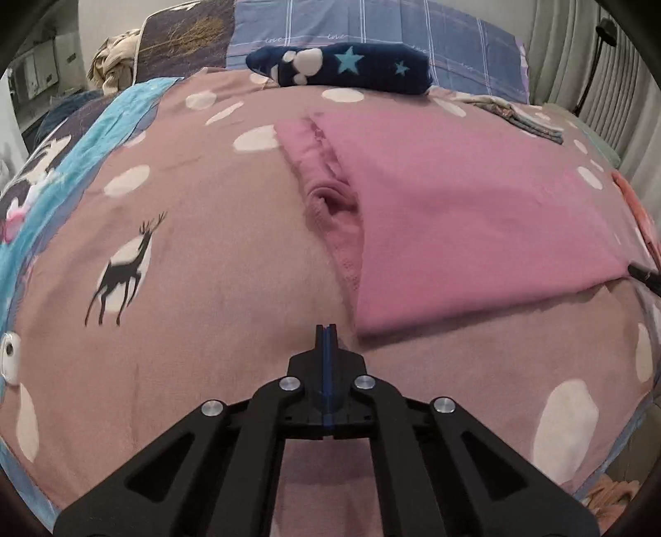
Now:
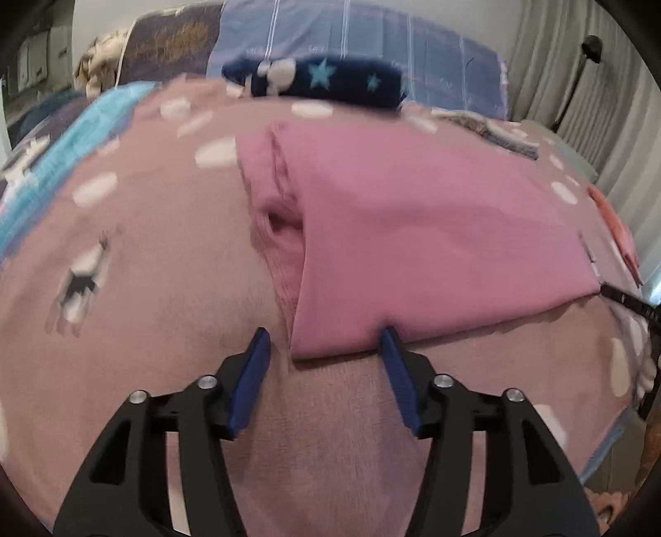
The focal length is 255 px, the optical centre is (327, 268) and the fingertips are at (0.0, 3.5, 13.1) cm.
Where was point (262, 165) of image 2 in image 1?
[308, 151]
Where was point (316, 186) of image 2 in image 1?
[366, 170]
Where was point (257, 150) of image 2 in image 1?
[299, 137]
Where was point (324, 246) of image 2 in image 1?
[379, 227]
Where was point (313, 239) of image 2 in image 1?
[369, 220]
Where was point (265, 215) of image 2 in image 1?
[321, 199]
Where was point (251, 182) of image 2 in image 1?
[300, 168]
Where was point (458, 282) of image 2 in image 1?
[502, 262]
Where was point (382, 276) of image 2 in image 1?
[437, 256]
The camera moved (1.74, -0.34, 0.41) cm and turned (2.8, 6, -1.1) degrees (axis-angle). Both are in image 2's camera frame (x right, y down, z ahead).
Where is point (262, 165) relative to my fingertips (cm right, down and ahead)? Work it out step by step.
Match in image 1: (308, 151)
Lens distortion: too large to triangulate
Depth by eye ≈ 20.0 cm
Right of the camera ≈ -5.6 cm
Down from the camera ≈ -8.8 cm
Offset = (right, down, depth) − fingertips = (-5.6, -8.8, 20.0) − (0.0, 3.5, 13.1) = (-5.6, -12.3, 6.9) cm
If I closed now, would that point be between the fingertips? no
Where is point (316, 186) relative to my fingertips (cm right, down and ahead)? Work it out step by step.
Match in image 1: (366, 170)
Lens distortion: too large to triangulate
Depth by eye ≈ 18.6 cm
Right of the camera ≈ -0.8 cm
Down from the camera ≈ -6.2 cm
Offset = (right, down, depth) − fingertips = (-0.8, -6.2, 18.6) − (0.0, 3.5, 13.1) = (-0.8, -9.7, 5.5) cm
If I closed now, would that point be between the fingertips? no
